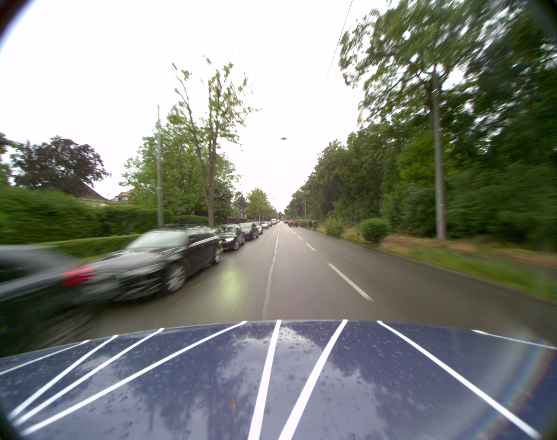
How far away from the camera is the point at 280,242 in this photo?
1439 centimetres

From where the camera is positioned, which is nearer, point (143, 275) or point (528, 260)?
point (143, 275)

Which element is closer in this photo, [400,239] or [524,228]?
[524,228]

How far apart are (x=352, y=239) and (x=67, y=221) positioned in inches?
727

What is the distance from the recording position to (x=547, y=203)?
7563mm

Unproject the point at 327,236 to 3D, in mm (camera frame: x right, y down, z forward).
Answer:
(4619, 1371, 18811)

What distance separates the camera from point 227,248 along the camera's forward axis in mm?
9891

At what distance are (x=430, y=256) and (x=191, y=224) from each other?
19.0 meters

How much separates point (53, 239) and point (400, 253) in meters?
18.7

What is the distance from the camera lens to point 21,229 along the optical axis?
33.3 feet

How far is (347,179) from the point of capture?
1282 inches

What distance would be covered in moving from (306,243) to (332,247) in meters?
2.25

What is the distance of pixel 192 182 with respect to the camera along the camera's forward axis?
30.9 metres

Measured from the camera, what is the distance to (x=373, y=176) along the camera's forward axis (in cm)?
2981

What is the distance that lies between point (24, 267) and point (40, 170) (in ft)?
174

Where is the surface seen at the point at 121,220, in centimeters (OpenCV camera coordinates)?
(-1216, -9, 1500)

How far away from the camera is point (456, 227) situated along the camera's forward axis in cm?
1349

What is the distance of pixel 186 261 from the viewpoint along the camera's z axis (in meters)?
5.02

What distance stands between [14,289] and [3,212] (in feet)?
44.5

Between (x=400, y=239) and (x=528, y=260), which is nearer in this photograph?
(x=528, y=260)

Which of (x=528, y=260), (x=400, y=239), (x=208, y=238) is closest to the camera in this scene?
(x=208, y=238)

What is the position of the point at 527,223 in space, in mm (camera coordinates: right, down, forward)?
(11043, 81, 8716)

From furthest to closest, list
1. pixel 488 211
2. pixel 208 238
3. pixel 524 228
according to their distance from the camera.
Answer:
pixel 488 211, pixel 524 228, pixel 208 238
